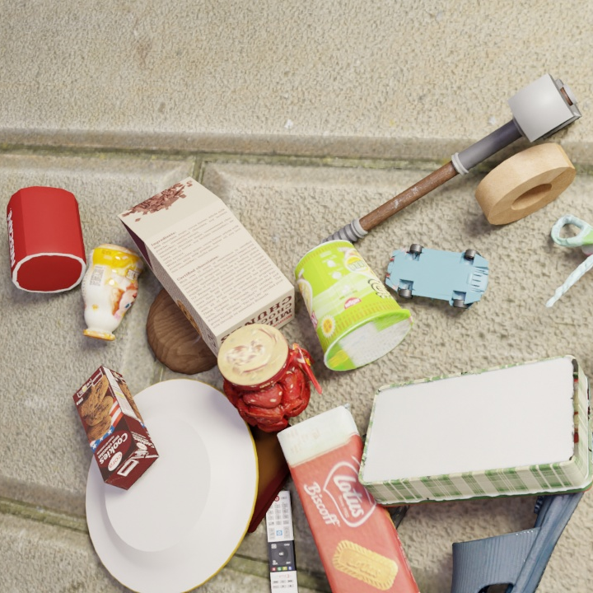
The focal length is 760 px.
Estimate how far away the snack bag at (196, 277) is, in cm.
82.1
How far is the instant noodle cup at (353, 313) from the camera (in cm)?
77.0
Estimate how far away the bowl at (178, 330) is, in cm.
85.5
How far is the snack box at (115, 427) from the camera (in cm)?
82.8
